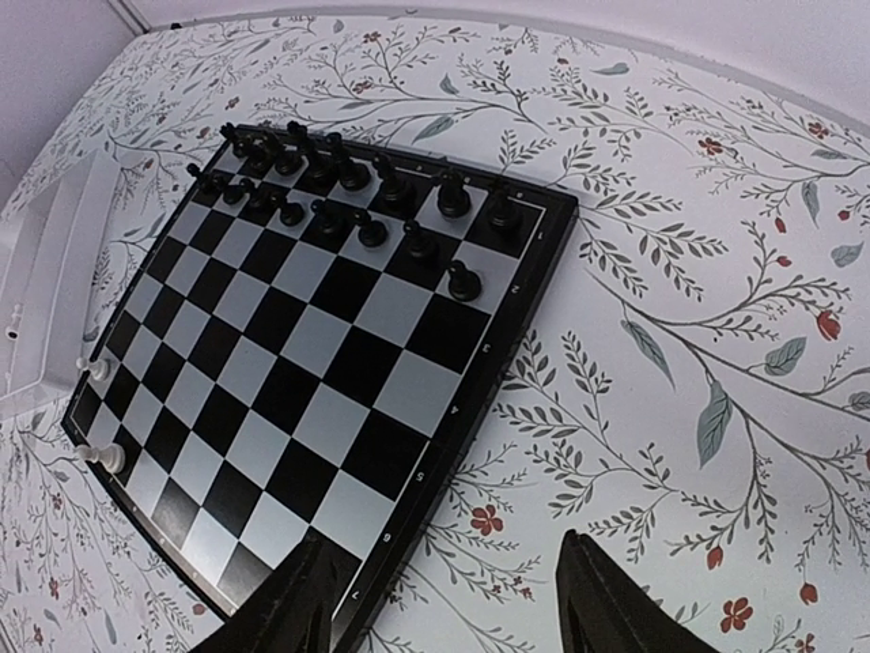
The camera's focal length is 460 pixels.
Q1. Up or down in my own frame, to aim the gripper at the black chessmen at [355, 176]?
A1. It's up.

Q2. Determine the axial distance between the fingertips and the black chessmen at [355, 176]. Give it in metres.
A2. Close to 0.211 metres.

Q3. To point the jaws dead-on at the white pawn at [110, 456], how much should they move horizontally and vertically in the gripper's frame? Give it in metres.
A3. Go 0.205 metres left and 0.087 metres down.

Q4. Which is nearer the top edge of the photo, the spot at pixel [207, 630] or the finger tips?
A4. The finger tips are nearer the top of the photo than the spot at pixel [207, 630].

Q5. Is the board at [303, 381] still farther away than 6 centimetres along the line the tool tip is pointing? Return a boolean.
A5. true

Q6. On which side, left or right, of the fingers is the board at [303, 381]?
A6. Left, judging by the image.

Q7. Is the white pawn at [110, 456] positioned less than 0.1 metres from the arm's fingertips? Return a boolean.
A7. false

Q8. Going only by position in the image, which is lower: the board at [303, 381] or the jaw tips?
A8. In the image, the jaw tips appear lower than the board at [303, 381].

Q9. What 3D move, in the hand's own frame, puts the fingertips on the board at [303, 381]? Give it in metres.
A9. You'd move 0.068 metres left, 0.036 metres down and 0.131 metres forward.

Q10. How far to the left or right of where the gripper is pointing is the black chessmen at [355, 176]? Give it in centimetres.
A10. For the black chessmen at [355, 176]: 4.8 centimetres left.

